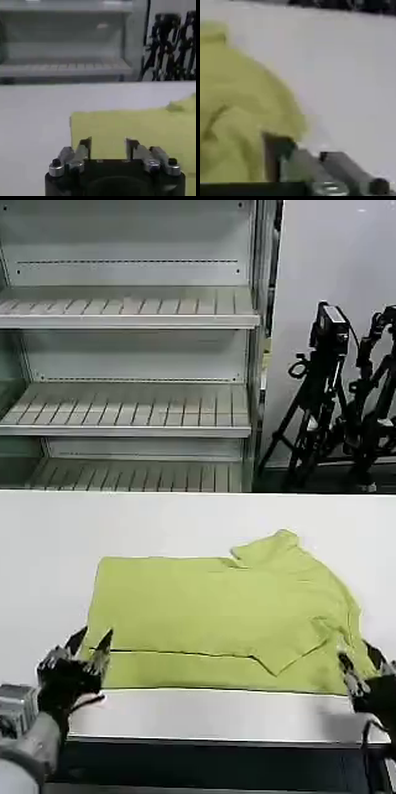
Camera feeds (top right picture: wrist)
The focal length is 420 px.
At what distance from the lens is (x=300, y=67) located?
472mm

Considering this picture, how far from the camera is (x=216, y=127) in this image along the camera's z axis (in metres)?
0.337

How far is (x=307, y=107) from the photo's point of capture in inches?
15.79

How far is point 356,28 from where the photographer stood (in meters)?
0.612

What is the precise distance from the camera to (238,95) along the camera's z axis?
386 millimetres

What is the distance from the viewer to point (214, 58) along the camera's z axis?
17.95 inches

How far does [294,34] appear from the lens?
1.844 feet

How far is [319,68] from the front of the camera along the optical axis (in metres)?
0.476

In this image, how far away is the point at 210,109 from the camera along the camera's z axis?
36.0cm
